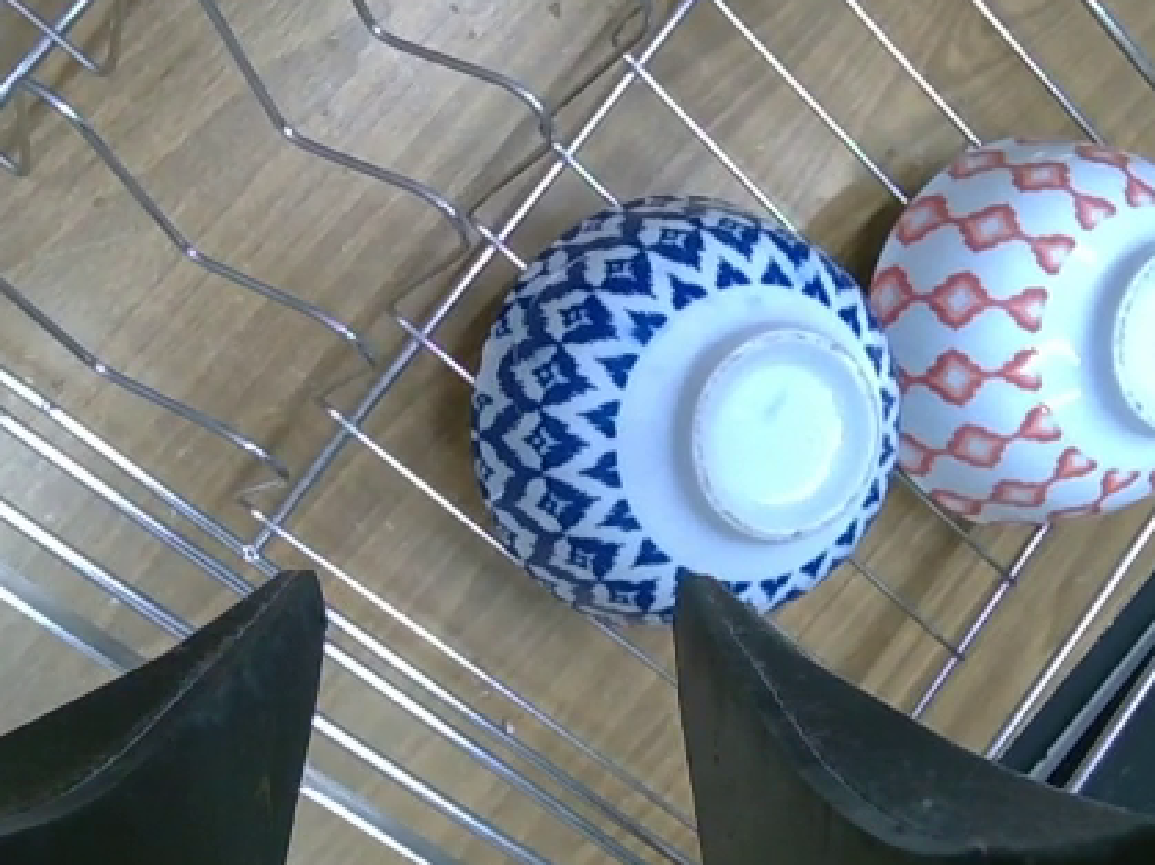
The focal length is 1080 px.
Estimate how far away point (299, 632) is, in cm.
13.6
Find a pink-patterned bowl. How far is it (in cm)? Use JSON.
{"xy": [1065, 296], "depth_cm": 27.1}
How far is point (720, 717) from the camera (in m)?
0.112
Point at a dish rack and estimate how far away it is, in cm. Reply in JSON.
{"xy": [563, 833], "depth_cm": 32.9}
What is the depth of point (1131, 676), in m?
0.395
